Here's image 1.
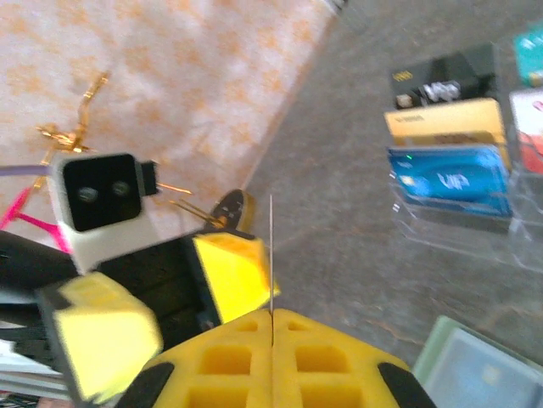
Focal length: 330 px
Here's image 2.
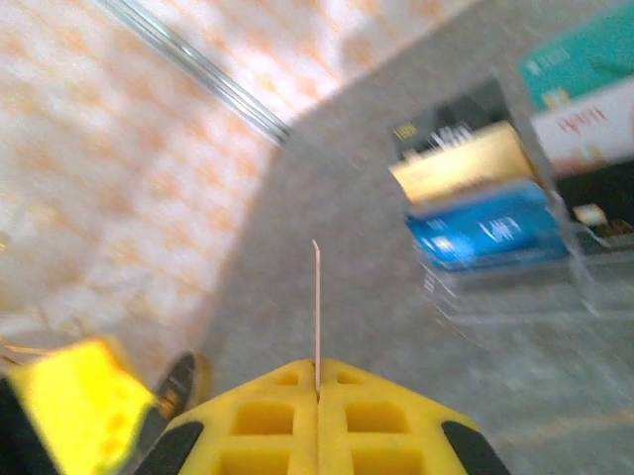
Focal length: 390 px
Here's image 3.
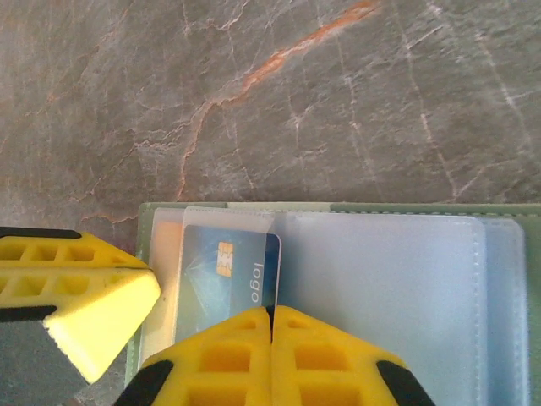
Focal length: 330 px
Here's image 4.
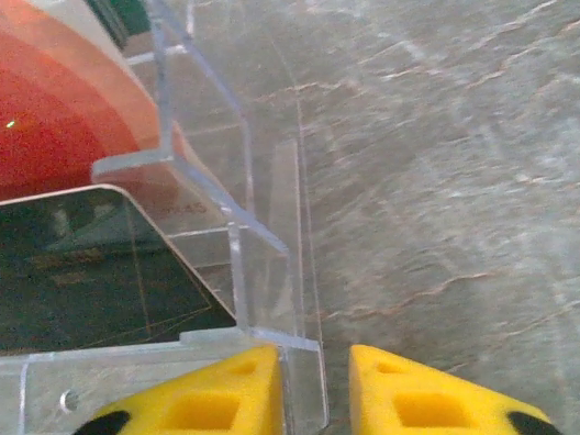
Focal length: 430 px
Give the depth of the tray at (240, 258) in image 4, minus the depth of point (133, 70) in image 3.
-0.088 m
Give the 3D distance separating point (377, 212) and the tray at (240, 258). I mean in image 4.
0.050 m
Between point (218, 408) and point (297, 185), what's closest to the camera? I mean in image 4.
point (218, 408)
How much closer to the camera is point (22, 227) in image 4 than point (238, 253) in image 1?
0.100 m
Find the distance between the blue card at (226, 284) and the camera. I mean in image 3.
0.113 m
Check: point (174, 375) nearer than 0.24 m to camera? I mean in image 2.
no
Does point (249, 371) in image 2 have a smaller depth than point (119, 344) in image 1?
no
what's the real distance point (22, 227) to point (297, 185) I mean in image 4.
0.075 m
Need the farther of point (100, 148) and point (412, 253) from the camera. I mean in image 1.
point (100, 148)
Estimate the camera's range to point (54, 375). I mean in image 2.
0.139 m
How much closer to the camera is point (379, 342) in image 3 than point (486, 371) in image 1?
0.130 m
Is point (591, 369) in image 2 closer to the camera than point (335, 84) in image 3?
no
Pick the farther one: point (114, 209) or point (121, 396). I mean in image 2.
point (114, 209)
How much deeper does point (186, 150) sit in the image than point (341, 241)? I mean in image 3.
0.050 m
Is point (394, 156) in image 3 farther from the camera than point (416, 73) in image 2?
no
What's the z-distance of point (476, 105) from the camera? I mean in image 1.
0.219 m
